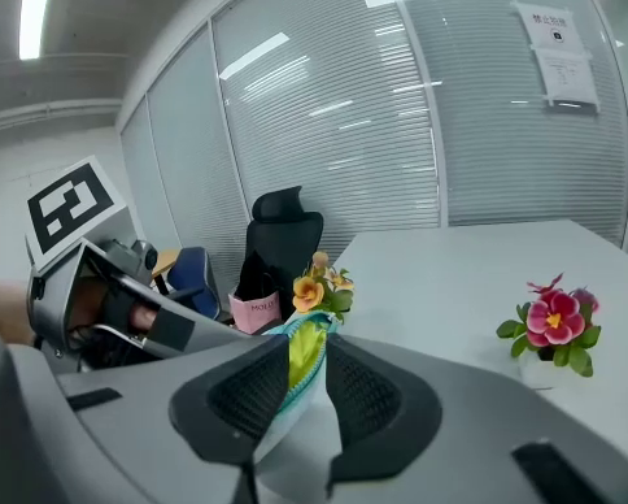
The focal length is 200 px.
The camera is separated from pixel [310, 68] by 70.9cm.
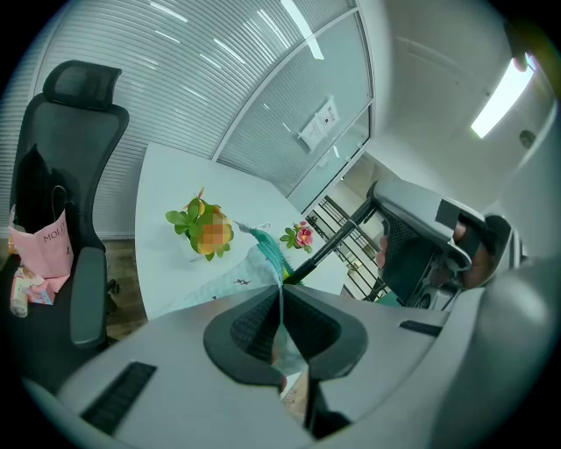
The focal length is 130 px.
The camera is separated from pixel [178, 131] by 49.7cm.
